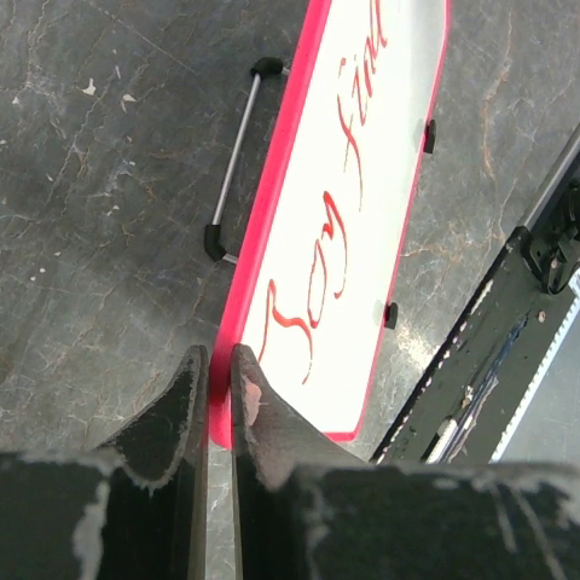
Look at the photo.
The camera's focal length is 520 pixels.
> left/right distance from the fingertips to the thin metal rod seen at (255, 85)
(in inches) Leave out the unit. Positive means right.
+1.0
